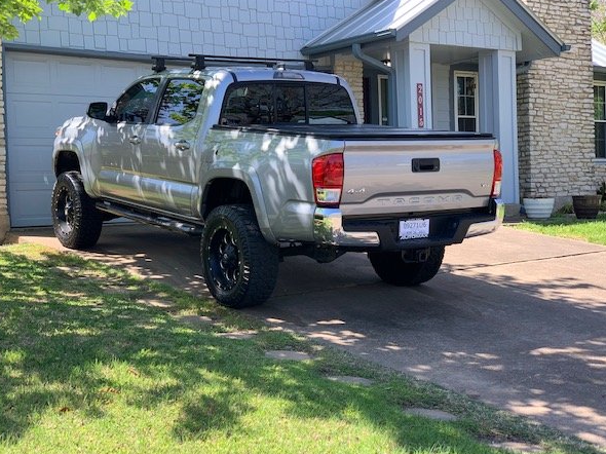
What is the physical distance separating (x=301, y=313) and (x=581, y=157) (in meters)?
11.8

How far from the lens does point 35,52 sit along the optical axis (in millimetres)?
11423

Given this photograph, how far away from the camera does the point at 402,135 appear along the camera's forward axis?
21.0 ft

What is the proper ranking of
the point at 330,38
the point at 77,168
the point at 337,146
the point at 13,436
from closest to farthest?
the point at 13,436 → the point at 337,146 → the point at 77,168 → the point at 330,38

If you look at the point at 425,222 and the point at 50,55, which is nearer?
the point at 425,222

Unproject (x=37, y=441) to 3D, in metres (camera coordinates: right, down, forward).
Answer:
(-1.30, 1.04, 3.85)

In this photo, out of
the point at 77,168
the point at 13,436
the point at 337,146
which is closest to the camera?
the point at 13,436

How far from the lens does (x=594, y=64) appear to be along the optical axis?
17870 millimetres

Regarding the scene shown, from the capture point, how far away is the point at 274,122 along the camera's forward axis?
7905 mm

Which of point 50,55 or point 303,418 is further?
point 50,55

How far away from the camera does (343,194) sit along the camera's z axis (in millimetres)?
6124

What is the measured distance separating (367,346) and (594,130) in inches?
528

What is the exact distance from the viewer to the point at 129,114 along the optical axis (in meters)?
8.61

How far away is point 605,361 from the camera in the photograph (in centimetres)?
585

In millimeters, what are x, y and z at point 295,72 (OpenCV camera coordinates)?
(-79, -1579, 8100)

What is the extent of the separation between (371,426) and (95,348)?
2189mm

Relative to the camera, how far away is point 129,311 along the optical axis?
6.72 metres

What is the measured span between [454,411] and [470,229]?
102 inches

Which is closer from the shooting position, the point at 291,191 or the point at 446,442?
the point at 446,442

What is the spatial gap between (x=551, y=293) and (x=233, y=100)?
3.76 meters

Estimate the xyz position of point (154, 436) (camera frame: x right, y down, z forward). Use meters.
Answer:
(-0.74, 1.05, 3.96)

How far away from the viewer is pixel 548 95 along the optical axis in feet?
53.6

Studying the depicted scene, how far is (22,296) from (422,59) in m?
8.28
